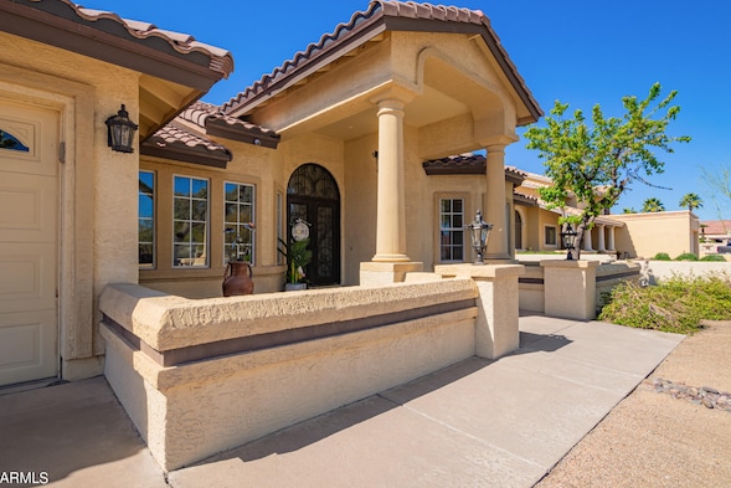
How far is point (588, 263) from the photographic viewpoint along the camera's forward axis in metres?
7.62

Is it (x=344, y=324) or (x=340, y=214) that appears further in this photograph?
(x=340, y=214)

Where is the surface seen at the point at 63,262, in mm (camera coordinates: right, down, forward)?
(-3129, 188, 3687)

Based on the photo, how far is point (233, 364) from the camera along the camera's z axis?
259cm

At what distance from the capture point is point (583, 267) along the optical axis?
756 centimetres

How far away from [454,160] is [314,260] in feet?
16.1

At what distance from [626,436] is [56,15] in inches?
239

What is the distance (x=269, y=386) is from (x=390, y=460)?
1055 mm

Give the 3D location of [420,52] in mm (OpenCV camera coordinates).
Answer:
(912, -3215, 6004)

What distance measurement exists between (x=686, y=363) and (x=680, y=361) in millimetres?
63

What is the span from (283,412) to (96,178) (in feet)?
10.4

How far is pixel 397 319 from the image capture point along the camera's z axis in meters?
3.88

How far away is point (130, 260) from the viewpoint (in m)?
4.05

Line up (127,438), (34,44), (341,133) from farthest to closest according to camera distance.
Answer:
(341,133)
(34,44)
(127,438)

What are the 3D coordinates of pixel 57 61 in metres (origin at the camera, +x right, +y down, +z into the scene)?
(-3.14, -1.86, 3.58)

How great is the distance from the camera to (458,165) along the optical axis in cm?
1010

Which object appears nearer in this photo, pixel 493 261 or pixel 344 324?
pixel 344 324

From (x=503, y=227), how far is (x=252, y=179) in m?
5.54

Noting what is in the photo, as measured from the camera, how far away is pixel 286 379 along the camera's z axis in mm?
2970

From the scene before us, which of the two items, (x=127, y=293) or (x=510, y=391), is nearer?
(x=127, y=293)

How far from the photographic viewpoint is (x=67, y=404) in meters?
3.24

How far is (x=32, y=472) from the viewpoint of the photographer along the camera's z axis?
233 cm

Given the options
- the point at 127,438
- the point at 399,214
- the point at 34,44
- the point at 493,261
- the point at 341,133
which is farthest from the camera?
the point at 341,133
